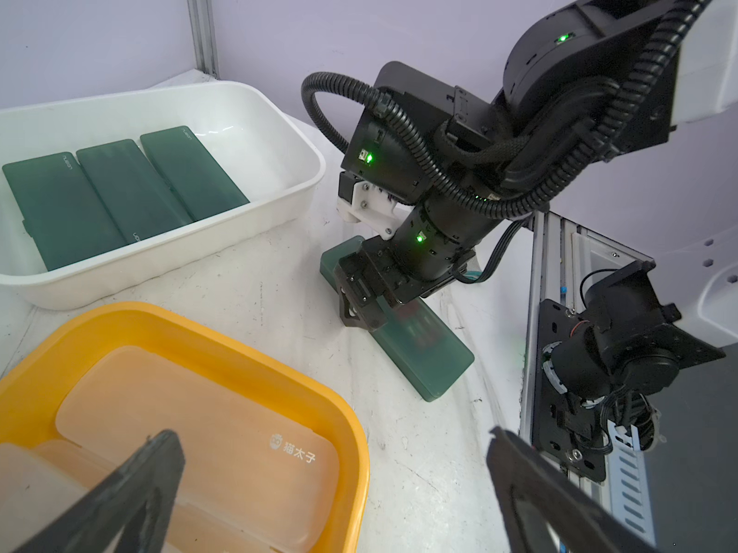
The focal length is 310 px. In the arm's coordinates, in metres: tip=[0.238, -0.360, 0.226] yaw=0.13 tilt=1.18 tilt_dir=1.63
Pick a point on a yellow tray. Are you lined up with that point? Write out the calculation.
Yellow tray: pixel (241, 348)
Going straight down, the gripper lands at: (299, 510)
Gap right in the image ≈ -0.057 m
Gap up in the image ≈ 0.094 m
Image right, in the arm's axes = (cos(yaw), sin(yaw)) = (cos(0.13), sin(0.13)) = (0.992, 0.130)
Image up, in the arm's axes = (-sin(yaw), cos(yaw)) = (-0.130, 0.992)
Move = gap right · image right + gap up · image up = -0.057 · (0.992, 0.130) + 0.094 · (-0.130, 0.992) = (-0.069, 0.086) m
Goal = tip + move = (0.238, -0.360) + (-0.069, 0.086) = (0.169, -0.274) m
Length of the move = √((-0.069)² + 0.086²) = 0.110 m
Lined up (within 0.02 m)? 0.110 ≥ 0.02, so no
